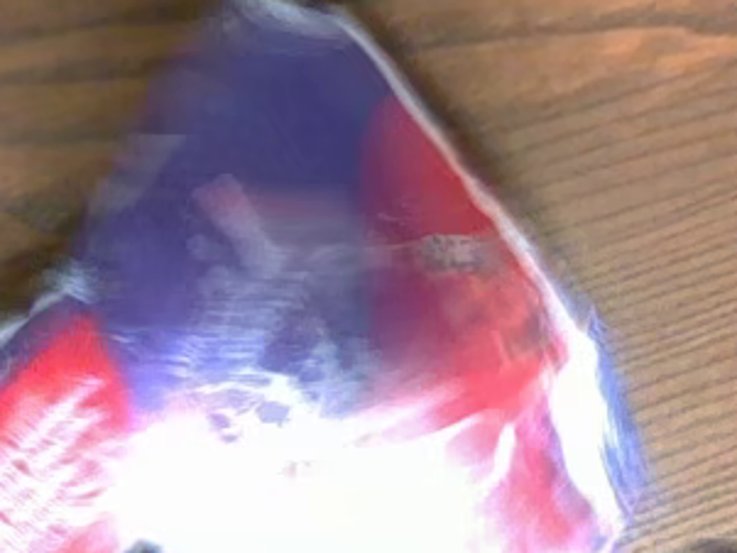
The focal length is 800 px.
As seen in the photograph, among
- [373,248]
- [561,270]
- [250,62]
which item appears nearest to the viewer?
[373,248]

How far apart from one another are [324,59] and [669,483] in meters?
0.150

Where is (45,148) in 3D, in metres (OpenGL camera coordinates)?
(-0.075, 0.030, -0.194)

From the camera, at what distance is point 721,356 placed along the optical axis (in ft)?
0.720

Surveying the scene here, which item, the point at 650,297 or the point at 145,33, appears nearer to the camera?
the point at 145,33

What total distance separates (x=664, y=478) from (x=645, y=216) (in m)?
0.075

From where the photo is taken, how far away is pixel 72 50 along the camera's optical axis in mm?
192

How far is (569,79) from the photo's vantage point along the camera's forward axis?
0.207 metres

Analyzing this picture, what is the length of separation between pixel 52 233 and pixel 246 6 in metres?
0.071

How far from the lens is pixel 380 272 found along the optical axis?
6.15 inches

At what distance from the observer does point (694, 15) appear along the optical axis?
8.25 inches

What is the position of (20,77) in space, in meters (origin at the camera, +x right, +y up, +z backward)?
(-0.080, 0.046, -0.192)

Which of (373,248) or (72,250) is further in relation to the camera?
(72,250)

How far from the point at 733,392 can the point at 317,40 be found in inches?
5.91

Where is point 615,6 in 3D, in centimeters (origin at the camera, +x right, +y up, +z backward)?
(6.5, 7.1, -20.7)

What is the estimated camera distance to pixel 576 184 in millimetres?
210

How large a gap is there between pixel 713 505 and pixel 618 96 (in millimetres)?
121

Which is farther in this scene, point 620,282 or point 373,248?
point 620,282

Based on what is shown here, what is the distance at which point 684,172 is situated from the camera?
0.700ft

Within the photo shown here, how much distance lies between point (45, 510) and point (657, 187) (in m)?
0.166

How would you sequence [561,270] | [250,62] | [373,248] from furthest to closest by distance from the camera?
[561,270] > [250,62] > [373,248]

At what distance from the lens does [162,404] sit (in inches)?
5.78

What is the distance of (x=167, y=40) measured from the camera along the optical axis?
7.66 inches
